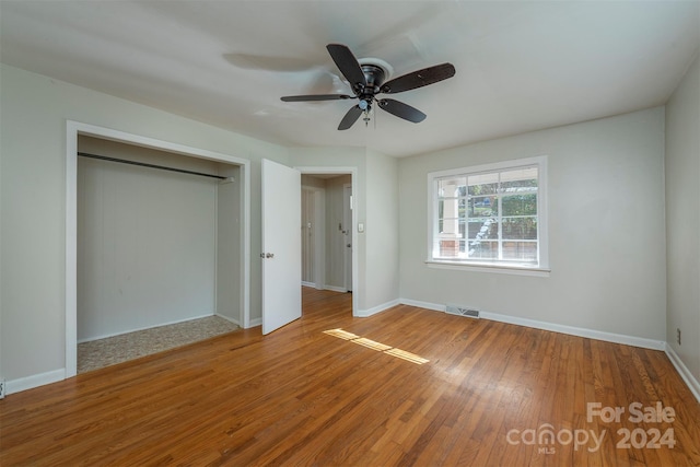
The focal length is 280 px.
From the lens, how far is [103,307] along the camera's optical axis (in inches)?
124

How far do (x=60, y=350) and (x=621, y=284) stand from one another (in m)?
5.25

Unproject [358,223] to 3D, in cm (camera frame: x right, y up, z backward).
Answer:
(12, 14, -400)

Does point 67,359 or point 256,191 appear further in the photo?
point 256,191

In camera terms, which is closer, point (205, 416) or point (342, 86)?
point (205, 416)

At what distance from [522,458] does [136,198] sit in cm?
427

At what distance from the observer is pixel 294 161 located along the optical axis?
398cm

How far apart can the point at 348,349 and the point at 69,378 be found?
235cm

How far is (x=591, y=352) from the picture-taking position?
273 centimetres

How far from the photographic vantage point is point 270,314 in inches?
131

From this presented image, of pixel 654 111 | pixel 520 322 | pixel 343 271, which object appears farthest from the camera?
pixel 343 271

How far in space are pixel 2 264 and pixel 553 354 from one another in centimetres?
465

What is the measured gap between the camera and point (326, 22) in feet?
5.24

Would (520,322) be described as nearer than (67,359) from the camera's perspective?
No

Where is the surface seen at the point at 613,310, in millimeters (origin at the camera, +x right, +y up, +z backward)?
(2784, -810, -2973)

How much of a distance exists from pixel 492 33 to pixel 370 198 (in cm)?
250

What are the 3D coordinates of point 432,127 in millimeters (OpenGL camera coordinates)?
(950, 1220, -3230)

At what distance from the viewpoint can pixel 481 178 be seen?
12.7ft

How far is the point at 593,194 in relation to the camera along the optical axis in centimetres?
307

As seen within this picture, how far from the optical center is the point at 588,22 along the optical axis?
1624mm

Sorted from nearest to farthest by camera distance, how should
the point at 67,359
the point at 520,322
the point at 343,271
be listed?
the point at 67,359 < the point at 520,322 < the point at 343,271

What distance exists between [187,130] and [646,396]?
461 centimetres

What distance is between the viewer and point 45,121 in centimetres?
223
